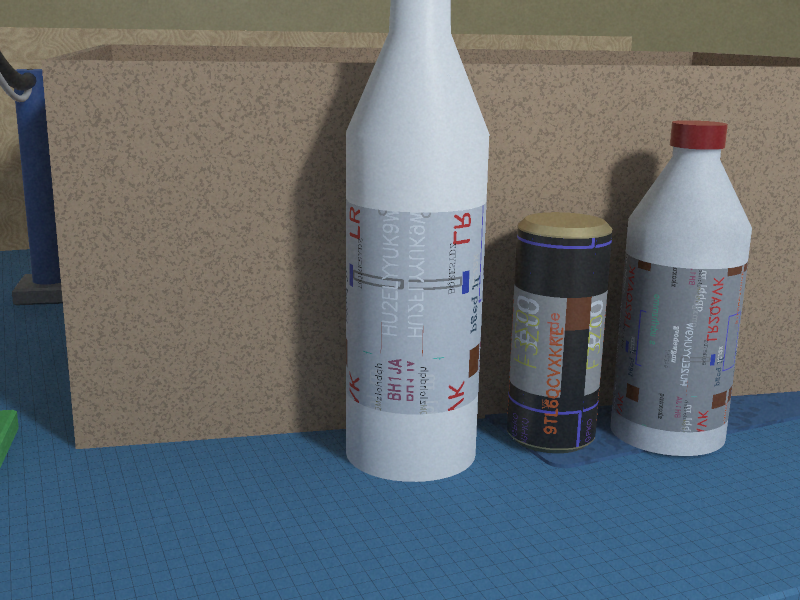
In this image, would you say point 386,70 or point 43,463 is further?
point 43,463

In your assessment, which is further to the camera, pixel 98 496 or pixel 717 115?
pixel 717 115

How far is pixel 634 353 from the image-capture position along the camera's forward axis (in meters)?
0.542

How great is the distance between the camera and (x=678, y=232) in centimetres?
50.9

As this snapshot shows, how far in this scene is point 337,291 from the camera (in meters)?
0.551

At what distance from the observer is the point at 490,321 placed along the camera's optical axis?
1.898 ft

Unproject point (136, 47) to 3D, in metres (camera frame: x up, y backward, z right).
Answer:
(0.232, -0.856, -0.242)

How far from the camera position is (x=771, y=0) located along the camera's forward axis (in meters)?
3.526

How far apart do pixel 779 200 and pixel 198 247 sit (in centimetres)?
36.7

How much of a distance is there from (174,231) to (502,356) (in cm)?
21.5

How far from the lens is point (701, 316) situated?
519mm

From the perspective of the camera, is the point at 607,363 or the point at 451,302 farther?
the point at 607,363

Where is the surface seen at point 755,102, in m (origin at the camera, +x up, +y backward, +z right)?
(0.122, -0.577, 0.220)

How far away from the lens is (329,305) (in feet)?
1.814

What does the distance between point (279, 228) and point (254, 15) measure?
2666 millimetres

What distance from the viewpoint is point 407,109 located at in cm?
46.2

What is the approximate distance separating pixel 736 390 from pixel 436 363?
253mm
